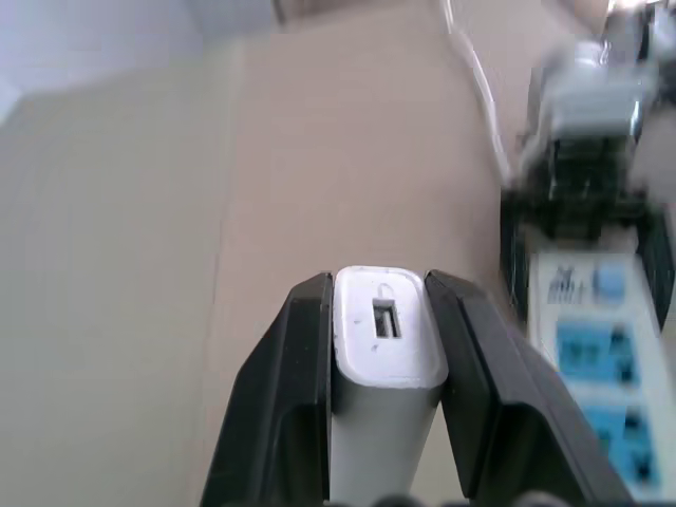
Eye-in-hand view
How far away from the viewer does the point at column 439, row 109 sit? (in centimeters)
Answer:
41.0 centimeters or so.
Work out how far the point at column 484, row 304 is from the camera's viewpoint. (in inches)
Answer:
Depth: 3.1 inches.
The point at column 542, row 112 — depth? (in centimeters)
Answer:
Estimated at 23.6 centimeters.
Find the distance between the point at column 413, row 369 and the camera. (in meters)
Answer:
0.075 meters from the camera.
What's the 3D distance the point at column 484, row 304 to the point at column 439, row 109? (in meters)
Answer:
About 0.373 meters.
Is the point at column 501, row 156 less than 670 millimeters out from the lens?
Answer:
Yes.
